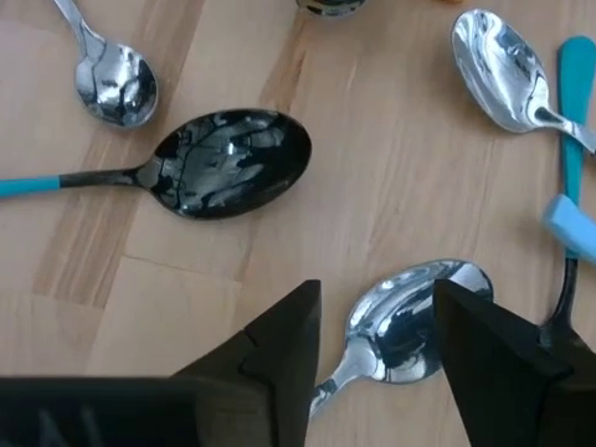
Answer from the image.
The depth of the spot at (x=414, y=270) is 0.153 meters.
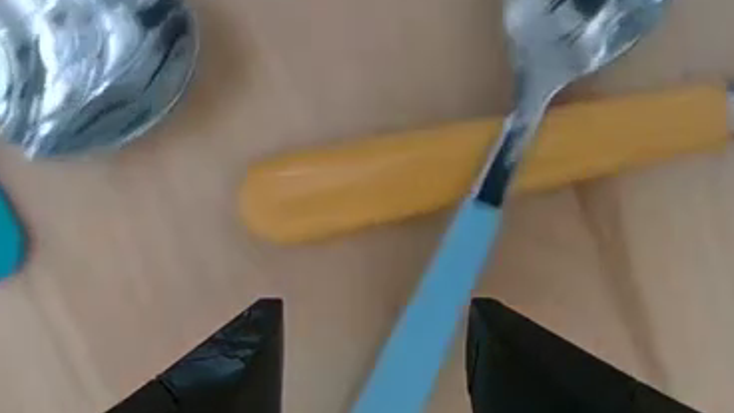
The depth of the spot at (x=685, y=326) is 0.137 meters.
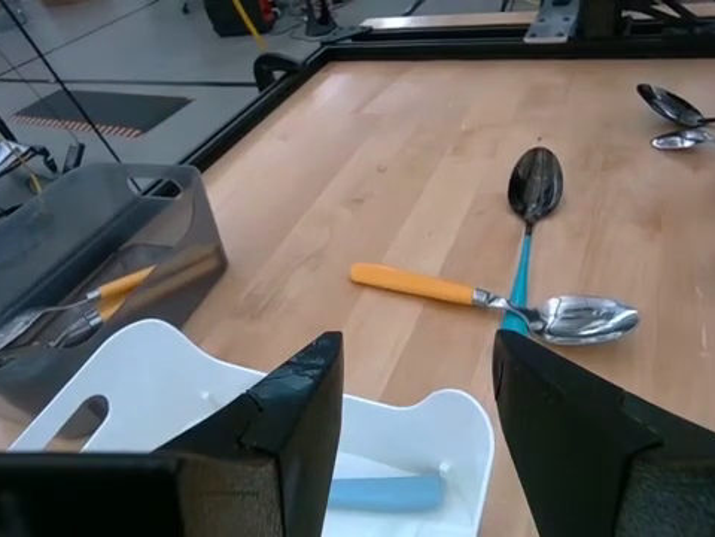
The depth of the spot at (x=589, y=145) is 0.434 meters.
